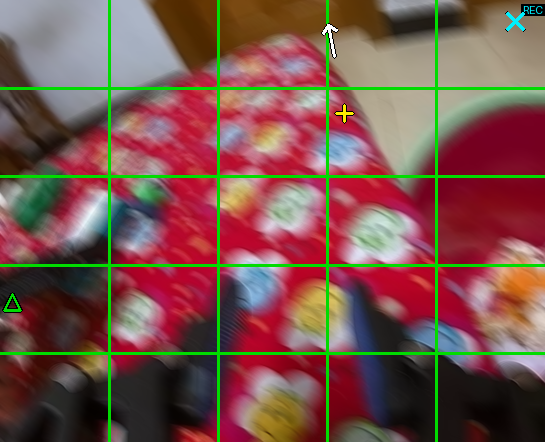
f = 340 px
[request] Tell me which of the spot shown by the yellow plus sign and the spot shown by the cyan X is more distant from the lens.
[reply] the spot shown by the cyan X
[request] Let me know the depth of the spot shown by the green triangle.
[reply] approx. 14.9cm
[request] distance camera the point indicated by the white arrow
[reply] approx. 148.5cm
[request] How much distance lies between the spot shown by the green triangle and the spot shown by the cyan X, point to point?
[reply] approx. 184.8cm
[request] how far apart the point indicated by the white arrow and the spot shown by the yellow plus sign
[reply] approx. 153.1cm
